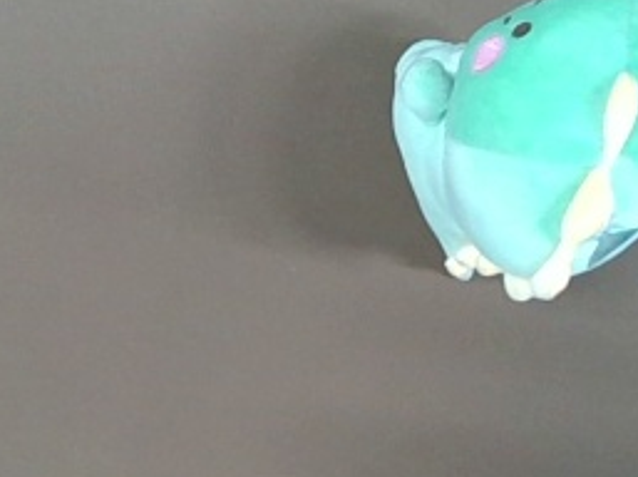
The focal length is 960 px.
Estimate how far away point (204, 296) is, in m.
0.577
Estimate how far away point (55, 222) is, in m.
0.571
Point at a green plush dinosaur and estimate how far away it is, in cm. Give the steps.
Pixel: (549, 132)
Opposite edges: (512, 12), (607, 260)
Size in the image = sqrt((607 - 512)^2 + (260 - 12)^2) = 266 px
Real size ≈ 10.9 cm
Depth = focal length * real size / size in the image = 960 * 10.9 / 266 = 39.3 cm
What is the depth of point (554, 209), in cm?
38.6
